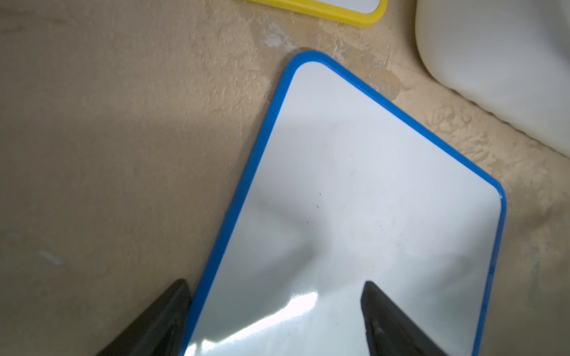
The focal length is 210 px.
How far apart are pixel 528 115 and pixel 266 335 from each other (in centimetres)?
24.0

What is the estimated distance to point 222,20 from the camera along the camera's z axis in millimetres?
91

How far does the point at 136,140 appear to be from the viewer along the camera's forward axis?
0.081 metres

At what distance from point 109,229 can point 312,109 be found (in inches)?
3.94

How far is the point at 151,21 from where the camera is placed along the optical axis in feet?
0.269

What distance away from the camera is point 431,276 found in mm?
140

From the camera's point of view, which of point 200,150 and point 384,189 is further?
point 384,189

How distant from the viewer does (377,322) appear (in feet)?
0.279

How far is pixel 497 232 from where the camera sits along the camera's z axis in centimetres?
16.9

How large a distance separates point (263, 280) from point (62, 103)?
0.337 ft

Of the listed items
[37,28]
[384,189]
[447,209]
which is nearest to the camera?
[37,28]

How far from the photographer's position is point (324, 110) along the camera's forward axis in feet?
0.365

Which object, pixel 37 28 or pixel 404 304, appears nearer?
pixel 37 28

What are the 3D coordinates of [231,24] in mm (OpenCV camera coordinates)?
(-24, -65, 93)

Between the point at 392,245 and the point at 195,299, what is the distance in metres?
0.109

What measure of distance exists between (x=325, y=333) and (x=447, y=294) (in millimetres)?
95

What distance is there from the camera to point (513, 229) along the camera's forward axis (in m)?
0.178

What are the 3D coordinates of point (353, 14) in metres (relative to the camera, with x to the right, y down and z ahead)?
(0.038, -0.086, 0.117)

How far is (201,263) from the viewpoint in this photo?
89 millimetres

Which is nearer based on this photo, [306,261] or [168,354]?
[168,354]

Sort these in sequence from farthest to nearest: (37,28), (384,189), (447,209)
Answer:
(447,209) → (384,189) → (37,28)

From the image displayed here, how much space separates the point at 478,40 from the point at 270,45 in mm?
127

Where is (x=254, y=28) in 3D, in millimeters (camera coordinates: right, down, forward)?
(-14, -65, 96)
